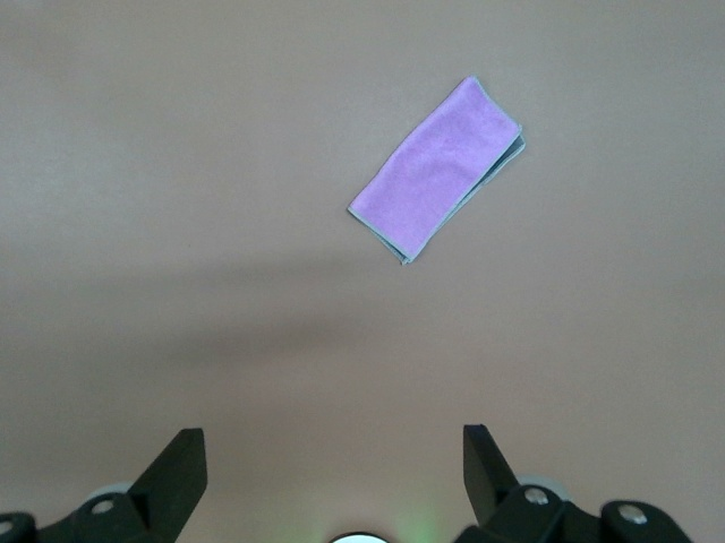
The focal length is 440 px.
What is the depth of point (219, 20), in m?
0.569
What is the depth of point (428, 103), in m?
0.589
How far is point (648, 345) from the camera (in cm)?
64.7
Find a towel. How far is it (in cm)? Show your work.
Location: (438, 169)
Edge pixels: (375, 233), (498, 108)
Size in pixels = √((498 − 375)² + (233 − 108)²) = 175 px
True size ≈ 23.7 cm
Distance = focal length × true size / size in pixels = 440 × 23.7 / 175 = 59.6 cm
